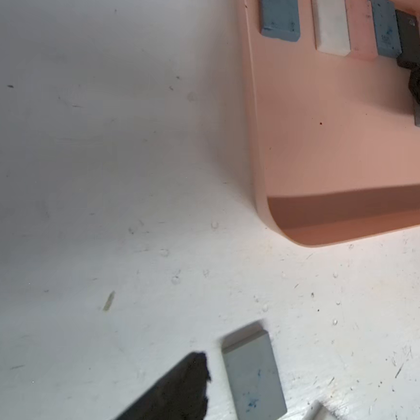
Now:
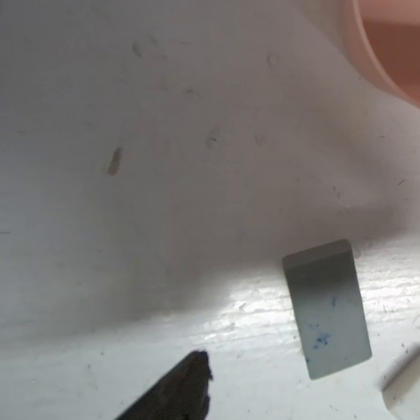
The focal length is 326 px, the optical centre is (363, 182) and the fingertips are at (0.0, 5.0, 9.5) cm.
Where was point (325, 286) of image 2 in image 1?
[252, 362]
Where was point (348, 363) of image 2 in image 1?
out of view
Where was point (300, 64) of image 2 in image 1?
[230, 225]
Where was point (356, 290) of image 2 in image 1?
[273, 364]
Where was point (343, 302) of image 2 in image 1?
[265, 372]
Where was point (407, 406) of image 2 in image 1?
out of view
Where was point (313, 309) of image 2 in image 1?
[245, 381]
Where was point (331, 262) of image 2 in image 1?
[256, 344]
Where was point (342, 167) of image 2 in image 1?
[258, 282]
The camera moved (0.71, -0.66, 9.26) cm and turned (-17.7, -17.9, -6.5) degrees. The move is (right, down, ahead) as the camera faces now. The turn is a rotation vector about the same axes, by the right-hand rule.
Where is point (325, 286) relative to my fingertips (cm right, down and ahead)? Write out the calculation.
Same point in image 1: (252, 362)
Lens distortion: small, but non-square pixels can throw off triangulation
Depth ≈ 11.5 cm
Right of the camera ≈ -1.3 cm
Down from the camera ≈ 3.4 cm
From the fingertips = (right, down, depth) − fingertips = (-1.3, 3.4, 11.5) − (0.0, 5.0, 9.5) = (-1.3, -1.6, 2.0) cm
Between the fingers? no
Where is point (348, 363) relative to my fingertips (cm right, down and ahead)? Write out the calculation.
Same point in image 1: out of view, so can't triangulate
Depth ≈ 12.4 cm
Right of the camera ≈ -0.6 cm
Down from the camera ≈ 6.5 cm
From the fingertips = (right, down, depth) − fingertips = (-0.6, 6.5, 12.4) − (0.0, 5.0, 9.5) = (-0.6, 1.5, 2.9) cm
Between the fingers? no
